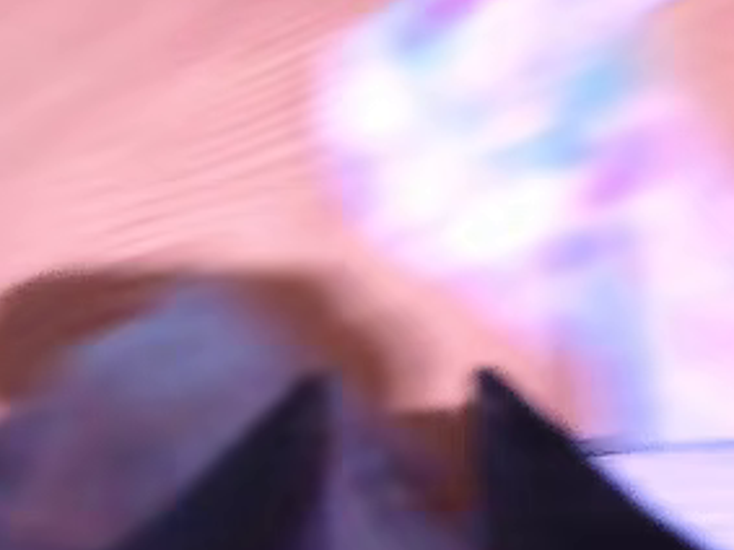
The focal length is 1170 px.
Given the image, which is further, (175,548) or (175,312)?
(175,312)

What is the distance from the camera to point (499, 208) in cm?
25.6

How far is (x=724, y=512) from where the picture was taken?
0.731 feet

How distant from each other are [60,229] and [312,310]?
0.061 metres

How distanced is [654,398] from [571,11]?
0.082m

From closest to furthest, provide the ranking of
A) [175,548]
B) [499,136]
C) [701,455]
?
[175,548] < [701,455] < [499,136]

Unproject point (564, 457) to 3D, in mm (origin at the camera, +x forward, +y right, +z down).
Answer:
(109, 18, 16)

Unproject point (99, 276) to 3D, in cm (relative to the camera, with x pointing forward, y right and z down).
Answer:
(26.5, -6.0, 0.0)

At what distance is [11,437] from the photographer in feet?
0.804

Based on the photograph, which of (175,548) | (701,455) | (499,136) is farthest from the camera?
(499,136)

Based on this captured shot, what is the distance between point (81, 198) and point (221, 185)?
33 millimetres

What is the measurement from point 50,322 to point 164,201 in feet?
0.121

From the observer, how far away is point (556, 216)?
254 millimetres

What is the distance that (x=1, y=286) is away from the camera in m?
0.264

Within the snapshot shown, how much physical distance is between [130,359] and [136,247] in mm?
35

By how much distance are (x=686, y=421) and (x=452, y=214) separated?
0.214 ft

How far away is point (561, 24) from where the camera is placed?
0.245 meters

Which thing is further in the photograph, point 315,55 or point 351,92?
point 315,55

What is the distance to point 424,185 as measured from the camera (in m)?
0.258

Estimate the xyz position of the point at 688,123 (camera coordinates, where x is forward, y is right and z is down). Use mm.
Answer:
(273, 75, -36)

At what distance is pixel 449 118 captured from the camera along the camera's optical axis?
25.2 centimetres

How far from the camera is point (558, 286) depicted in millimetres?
253

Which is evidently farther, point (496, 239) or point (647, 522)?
point (496, 239)
